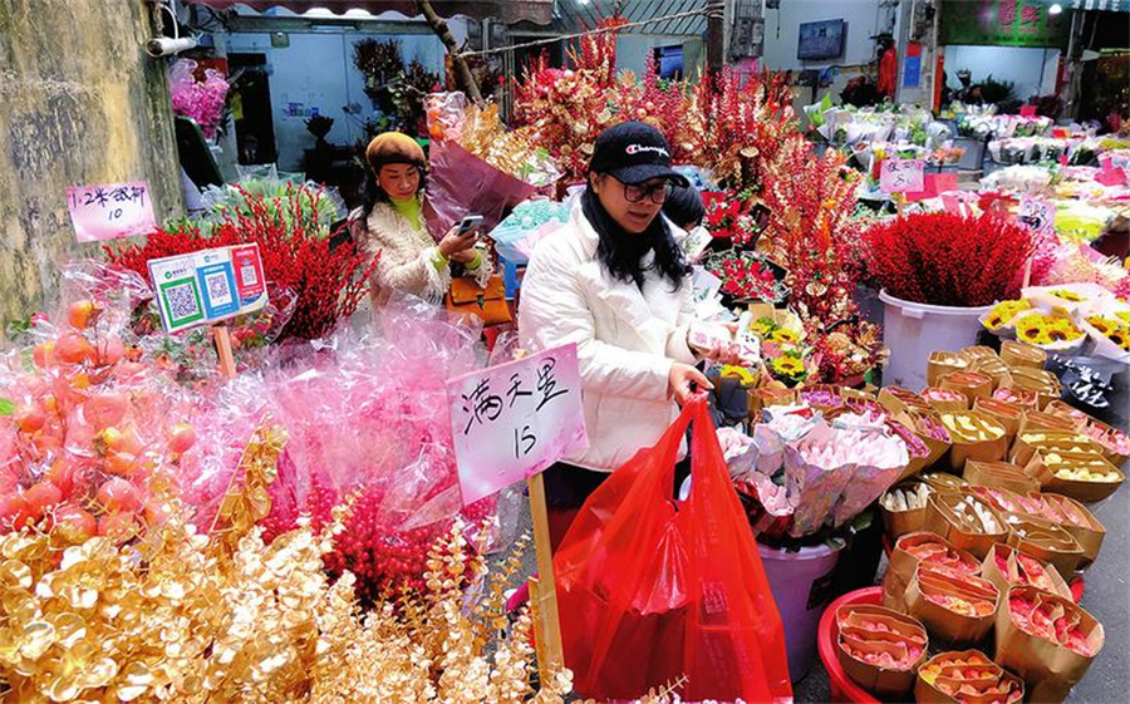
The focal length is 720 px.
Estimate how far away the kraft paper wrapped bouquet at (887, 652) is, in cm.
161.3
